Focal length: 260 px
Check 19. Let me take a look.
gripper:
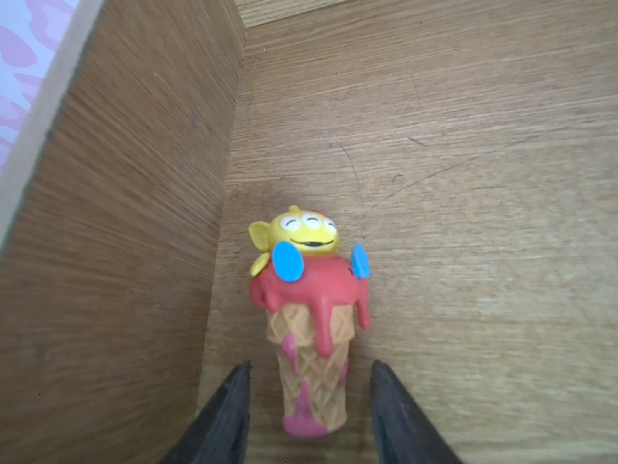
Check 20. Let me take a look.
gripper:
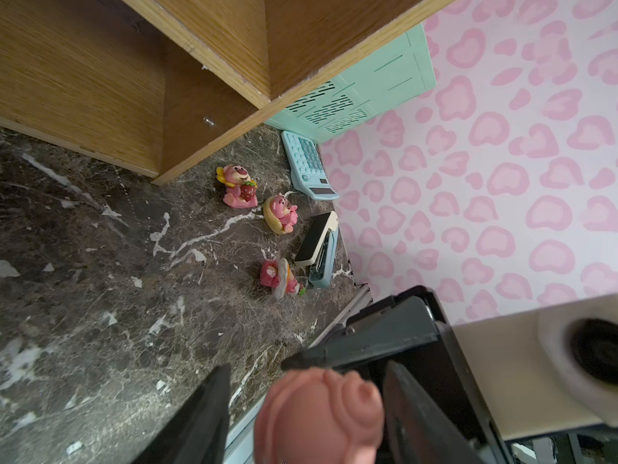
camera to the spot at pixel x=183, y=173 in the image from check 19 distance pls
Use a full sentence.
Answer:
The z-distance from the camera to the spot at pixel x=183, y=173 in the image from check 19 is 112 millimetres.
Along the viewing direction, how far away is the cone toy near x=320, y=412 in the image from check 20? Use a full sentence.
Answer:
The photo places the cone toy near x=320, y=412 in the image from check 20 at a depth of 69 millimetres.
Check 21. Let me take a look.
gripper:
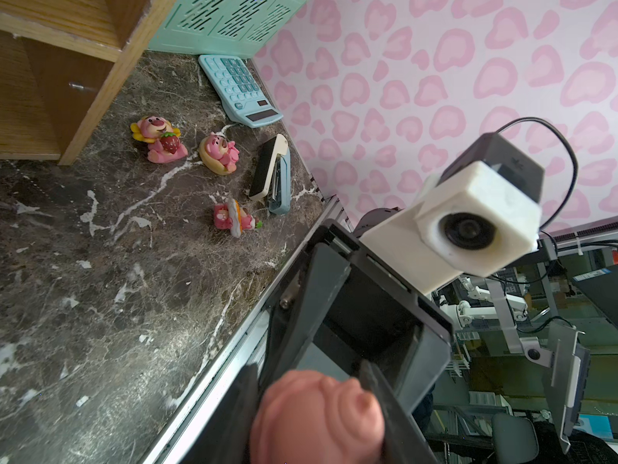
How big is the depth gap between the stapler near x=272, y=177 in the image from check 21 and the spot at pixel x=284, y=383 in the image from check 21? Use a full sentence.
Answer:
Subtracting the depth of the spot at pixel x=284, y=383 in the image from check 21 from that of the stapler near x=272, y=177 in the image from check 21 gives 426 millimetres.
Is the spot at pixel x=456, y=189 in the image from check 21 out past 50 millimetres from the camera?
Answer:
yes
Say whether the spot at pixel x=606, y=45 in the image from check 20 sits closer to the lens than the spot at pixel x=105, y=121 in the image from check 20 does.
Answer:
no
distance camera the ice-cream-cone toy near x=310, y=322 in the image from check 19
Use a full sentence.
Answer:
The camera sees the ice-cream-cone toy near x=310, y=322 in the image from check 19 at a depth of 76 millimetres.
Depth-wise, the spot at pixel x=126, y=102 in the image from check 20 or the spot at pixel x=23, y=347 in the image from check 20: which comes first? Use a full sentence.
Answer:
Out of the spot at pixel x=126, y=102 in the image from check 20 and the spot at pixel x=23, y=347 in the image from check 20, closest to the camera is the spot at pixel x=23, y=347 in the image from check 20.
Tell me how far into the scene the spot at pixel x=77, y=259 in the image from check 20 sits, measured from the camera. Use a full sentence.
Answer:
The camera depth at the spot at pixel x=77, y=259 in the image from check 20 is 214 millimetres.
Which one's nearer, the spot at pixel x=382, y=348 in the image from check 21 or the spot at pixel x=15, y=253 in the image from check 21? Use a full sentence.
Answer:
In the comparison between the spot at pixel x=382, y=348 in the image from check 21 and the spot at pixel x=15, y=253 in the image from check 21, the closer to the camera is the spot at pixel x=382, y=348 in the image from check 21.
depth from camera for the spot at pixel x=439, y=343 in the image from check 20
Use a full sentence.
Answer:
Measured from the camera, the spot at pixel x=439, y=343 in the image from check 20 is 135 millimetres away.
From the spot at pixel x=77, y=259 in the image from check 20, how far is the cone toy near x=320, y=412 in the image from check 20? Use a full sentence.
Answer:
The cone toy near x=320, y=412 in the image from check 20 lies at a distance from the spot at pixel x=77, y=259 in the image from check 20 of about 244 millimetres.
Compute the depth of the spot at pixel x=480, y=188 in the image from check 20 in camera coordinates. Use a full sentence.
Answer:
The camera sees the spot at pixel x=480, y=188 in the image from check 20 at a depth of 583 millimetres.
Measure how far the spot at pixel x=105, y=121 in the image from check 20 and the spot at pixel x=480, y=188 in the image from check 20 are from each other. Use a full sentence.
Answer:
The distance of the spot at pixel x=105, y=121 in the image from check 20 from the spot at pixel x=480, y=188 in the image from check 20 is about 669 millimetres.
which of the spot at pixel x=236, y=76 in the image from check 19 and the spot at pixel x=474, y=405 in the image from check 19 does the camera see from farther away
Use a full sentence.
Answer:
Looking at the spot at pixel x=236, y=76 in the image from check 19 and the spot at pixel x=474, y=405 in the image from check 19, the one further back is the spot at pixel x=236, y=76 in the image from check 19.
